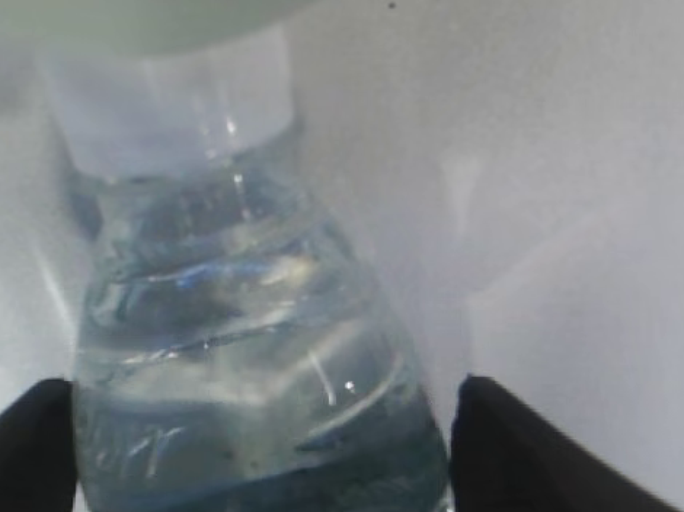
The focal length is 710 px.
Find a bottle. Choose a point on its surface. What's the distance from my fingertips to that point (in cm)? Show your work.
Where the fingertips would meet: pixel (265, 428), depth ≈ 12.0 cm
Bottle: pixel (232, 330), depth ≈ 13.0 cm
Forward = object depth - fingertip depth = 13.0 - 12.0 = 1.0 cm
Right of the fingertips ≈ -0.6 cm
Down from the fingertips ≈ -1.5 cm
Distance = √(forward² + right² + down²) = √(1.0² + (-0.6)² + (-1.5)²) = 1.9 cm
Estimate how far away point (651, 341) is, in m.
0.16
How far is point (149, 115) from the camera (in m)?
0.12
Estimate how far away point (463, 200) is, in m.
0.14
